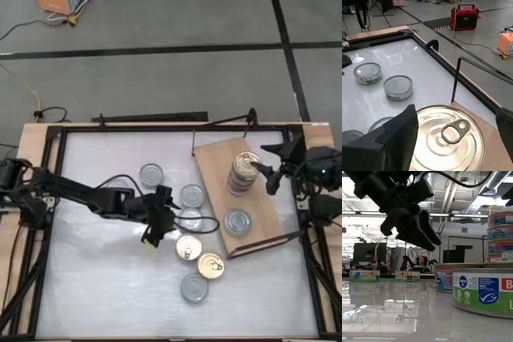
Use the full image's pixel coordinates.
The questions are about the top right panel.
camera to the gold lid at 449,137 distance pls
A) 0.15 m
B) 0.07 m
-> A
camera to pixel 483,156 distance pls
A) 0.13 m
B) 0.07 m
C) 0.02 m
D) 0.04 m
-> A
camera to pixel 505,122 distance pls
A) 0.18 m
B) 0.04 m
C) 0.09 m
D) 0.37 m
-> C
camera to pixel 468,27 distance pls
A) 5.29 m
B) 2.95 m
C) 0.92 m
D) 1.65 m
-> B
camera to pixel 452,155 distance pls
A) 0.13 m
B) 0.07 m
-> A
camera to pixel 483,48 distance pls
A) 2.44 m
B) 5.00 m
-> A
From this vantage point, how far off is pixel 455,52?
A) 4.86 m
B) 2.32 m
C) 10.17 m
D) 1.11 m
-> B
